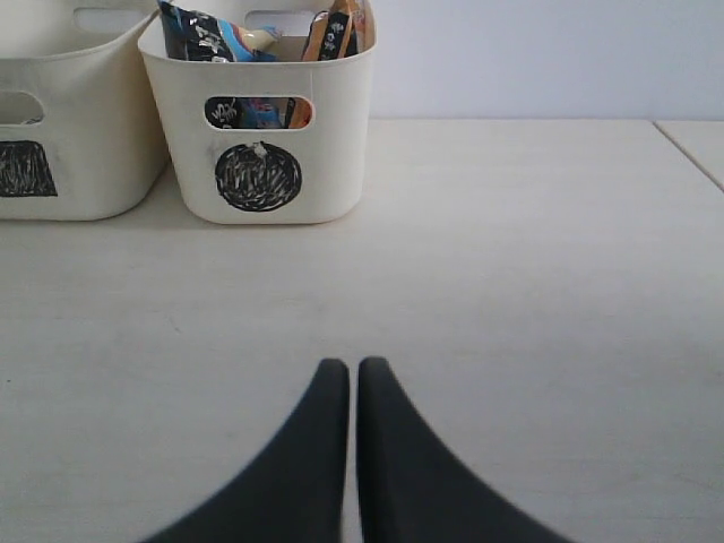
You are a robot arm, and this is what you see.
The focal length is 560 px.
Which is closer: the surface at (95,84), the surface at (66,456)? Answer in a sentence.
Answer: Depth-wise, of the surface at (95,84) and the surface at (66,456), the nearer is the surface at (66,456).
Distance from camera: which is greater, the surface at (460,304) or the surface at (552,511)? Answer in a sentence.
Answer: From the camera's viewpoint, the farther of the surface at (460,304) and the surface at (552,511) is the surface at (460,304).
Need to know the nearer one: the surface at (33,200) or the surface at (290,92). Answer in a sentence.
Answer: Of the surface at (33,200) and the surface at (290,92), the lower depth value goes to the surface at (290,92).
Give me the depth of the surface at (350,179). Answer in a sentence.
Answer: Relative to the camera, the surface at (350,179) sits at a depth of 47.0 cm.
